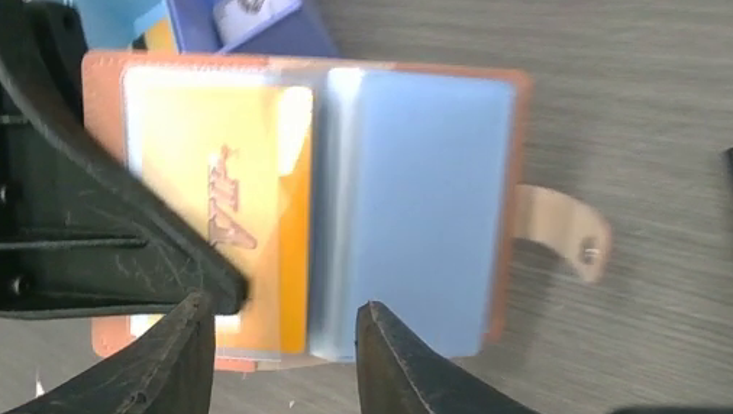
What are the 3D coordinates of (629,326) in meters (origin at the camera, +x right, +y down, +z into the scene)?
(0.114, 0.053, 0.285)

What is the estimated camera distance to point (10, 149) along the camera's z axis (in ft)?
0.605

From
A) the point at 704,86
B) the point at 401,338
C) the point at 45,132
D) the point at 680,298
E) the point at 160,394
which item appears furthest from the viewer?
the point at 704,86

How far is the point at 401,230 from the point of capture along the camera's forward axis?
0.625ft

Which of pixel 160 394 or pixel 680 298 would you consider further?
pixel 680 298

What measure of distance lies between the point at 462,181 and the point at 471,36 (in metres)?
0.199

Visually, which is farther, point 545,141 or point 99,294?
point 545,141

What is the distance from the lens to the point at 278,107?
185 millimetres

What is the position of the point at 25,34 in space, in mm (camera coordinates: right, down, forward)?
(-103, -53, 182)

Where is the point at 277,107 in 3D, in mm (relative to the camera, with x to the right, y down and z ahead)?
(-27, -29, 185)

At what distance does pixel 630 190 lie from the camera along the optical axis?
0.307m

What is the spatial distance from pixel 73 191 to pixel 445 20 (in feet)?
0.853

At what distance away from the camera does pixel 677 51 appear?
12.73 inches

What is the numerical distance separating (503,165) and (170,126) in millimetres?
103

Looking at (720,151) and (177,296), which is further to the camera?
(720,151)

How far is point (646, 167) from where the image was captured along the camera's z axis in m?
0.308

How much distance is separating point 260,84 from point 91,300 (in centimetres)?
8.6

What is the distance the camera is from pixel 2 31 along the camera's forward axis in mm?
172

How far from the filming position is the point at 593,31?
0.344m

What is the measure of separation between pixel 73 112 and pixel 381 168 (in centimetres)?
10.1

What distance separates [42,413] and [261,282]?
11.4 centimetres

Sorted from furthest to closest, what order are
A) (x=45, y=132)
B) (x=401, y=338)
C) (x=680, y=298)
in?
(x=680, y=298) > (x=45, y=132) > (x=401, y=338)

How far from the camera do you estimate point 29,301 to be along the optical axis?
0.617 ft
